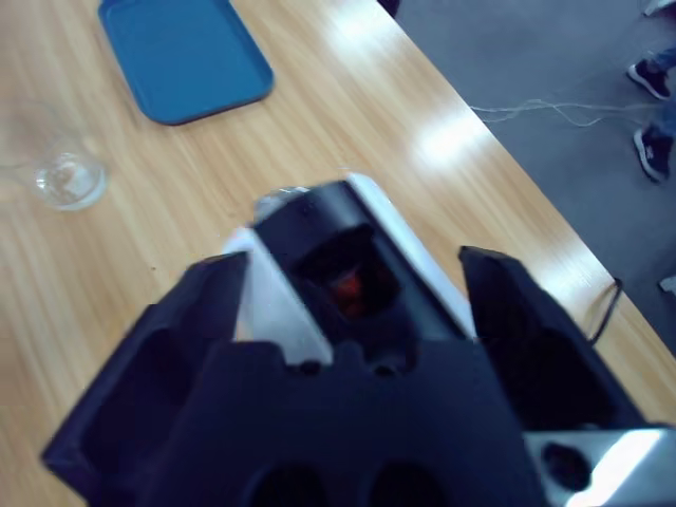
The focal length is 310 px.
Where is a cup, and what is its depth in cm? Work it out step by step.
Location: (43, 157)
Opposite edges: (27, 186), (65, 125)
Size in the image = sqrt((65 - 27)**2 + (186 - 125)**2) = 72 px
Actual size ~ 8.2 cm
Depth = focal length * actual size / size in the image = 310 * 8.2 / 72 = 35.3 cm
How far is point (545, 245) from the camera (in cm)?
40.8
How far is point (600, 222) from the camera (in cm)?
140.4
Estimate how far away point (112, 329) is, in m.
0.301
